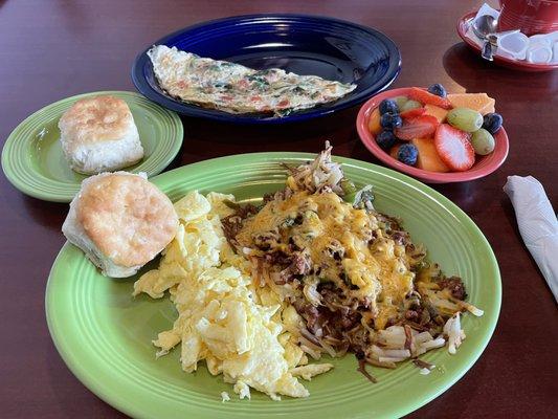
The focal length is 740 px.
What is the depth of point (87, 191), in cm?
55.8
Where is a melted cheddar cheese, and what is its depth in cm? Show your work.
Location: (337, 247)
Opposite edges: (264, 207), (410, 289)
Size in pixels = √((410 - 264)² + (289 - 207)²) = 167 px
True size ≈ 12.6 cm
Distance = focal length × true size / size in pixels = 740 × 12.6 / 167 = 55.8 cm
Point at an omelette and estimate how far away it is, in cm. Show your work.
Location: (240, 85)
Opposite edges: (154, 70), (353, 89)
Size in pixels = √((353 - 154)² + (89 - 70)²) = 200 px
True size ≈ 20.5 cm
Distance = focal length × true size / size in pixels = 740 × 20.5 / 200 = 75.8 cm
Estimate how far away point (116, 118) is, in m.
0.660
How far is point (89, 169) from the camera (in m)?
0.652
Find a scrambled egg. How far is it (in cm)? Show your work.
Location: (224, 309)
Opposite edges: (176, 204), (279, 399)
Size in pixels = √((279 - 176)² + (399 - 204)²) = 221 px
True size ≈ 16.0 cm
Distance = focal length × true size / size in pixels = 740 × 16.0 / 221 = 53.6 cm
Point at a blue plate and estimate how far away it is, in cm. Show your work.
Location: (283, 52)
Opposite edges: (134, 63), (400, 54)
Size in pixels = √((400 - 134)² + (63 - 54)²) = 266 px
True size ≈ 29.6 cm
Distance = focal length × true size / size in pixels = 740 × 29.6 / 266 = 82.3 cm
